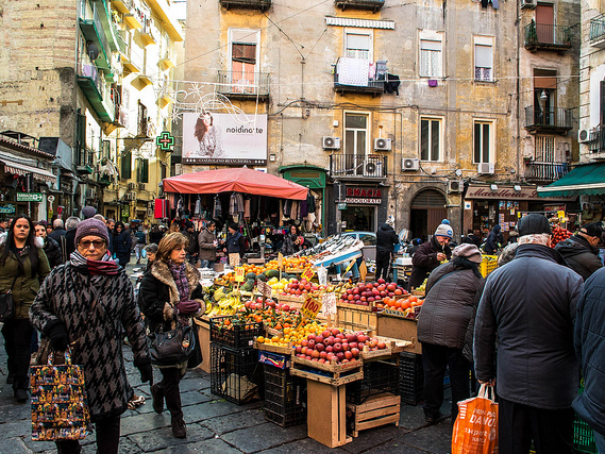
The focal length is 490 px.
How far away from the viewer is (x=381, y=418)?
4637 mm

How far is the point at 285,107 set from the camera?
20988 millimetres

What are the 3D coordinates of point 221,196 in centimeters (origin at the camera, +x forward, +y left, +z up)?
(1285, 210, 80)

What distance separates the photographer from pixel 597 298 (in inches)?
96.0

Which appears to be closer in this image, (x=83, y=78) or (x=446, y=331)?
(x=446, y=331)

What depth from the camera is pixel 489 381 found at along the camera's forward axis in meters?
3.37

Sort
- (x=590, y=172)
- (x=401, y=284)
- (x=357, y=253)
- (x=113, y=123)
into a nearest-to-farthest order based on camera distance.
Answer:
(x=357, y=253)
(x=401, y=284)
(x=590, y=172)
(x=113, y=123)

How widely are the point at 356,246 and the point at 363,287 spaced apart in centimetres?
430

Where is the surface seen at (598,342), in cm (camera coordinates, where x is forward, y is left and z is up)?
(241, -145, -57)

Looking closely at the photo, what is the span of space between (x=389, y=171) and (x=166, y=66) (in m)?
23.4

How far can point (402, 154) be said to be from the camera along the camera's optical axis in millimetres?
21898

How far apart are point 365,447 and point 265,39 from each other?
19553mm

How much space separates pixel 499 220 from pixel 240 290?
18.0m

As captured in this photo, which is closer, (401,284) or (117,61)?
(401,284)

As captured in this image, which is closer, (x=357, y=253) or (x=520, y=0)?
(x=357, y=253)

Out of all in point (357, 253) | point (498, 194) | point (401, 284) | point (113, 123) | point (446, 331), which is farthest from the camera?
point (113, 123)

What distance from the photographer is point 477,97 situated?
73.8 feet

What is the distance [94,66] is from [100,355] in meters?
19.9

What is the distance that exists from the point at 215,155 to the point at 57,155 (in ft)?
19.2

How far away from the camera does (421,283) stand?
26.0 ft

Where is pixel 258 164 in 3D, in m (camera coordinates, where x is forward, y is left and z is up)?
(20.60, 1.82, 2.62)

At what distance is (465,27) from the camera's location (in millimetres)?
22320

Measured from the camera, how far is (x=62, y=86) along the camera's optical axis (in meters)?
18.4
